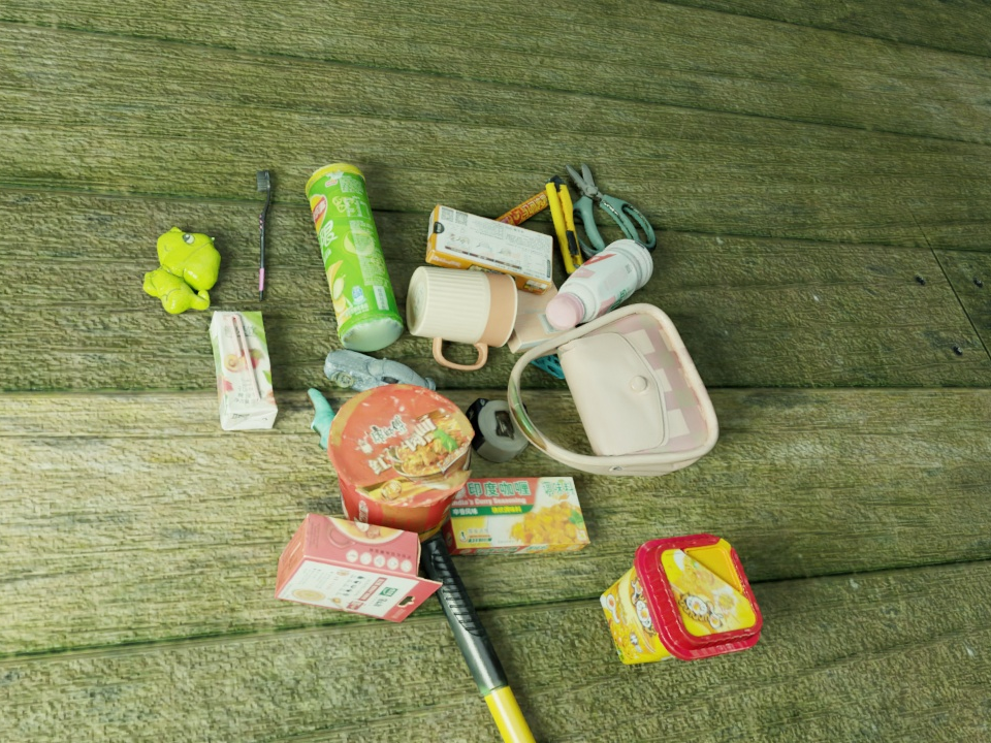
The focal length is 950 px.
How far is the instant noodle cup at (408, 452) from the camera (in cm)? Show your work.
Edge pixels: (423, 387), (423, 539)
Real size across the view ~ 14.6 cm
Size in pixels = 539 - 387 = 152 px
Distance from the camera = focal length * real size / size in pixels = 950 * 14.6 / 152 = 91.2 cm
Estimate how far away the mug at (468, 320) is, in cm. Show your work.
Edge pixels: (406, 318), (516, 318)
Real size across the view ~ 12.5 cm
Size in pixels = 516 - 406 = 110 px
Distance from the camera = focal length * real size / size in pixels = 950 * 12.5 / 110 = 108.0 cm
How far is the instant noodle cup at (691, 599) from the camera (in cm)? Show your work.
Edge pixels: (600, 600), (756, 601)
Real size across the view ~ 15.4 cm
Size in pixels = sqrt((756 - 600)**2 + (601 - 600)**2) = 156 px
Distance from the camera = focal length * real size / size in pixels = 950 * 15.4 / 156 = 93.8 cm
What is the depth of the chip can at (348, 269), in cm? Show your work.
Edge pixels: (326, 165), (376, 350)
Real size across the view ~ 21.6 cm
Size in pixels = sqrt((376 - 326)**2 + (350 - 165)**2) = 192 px
Distance from the camera = focal length * real size / size in pixels = 950 * 21.6 / 192 = 106.9 cm
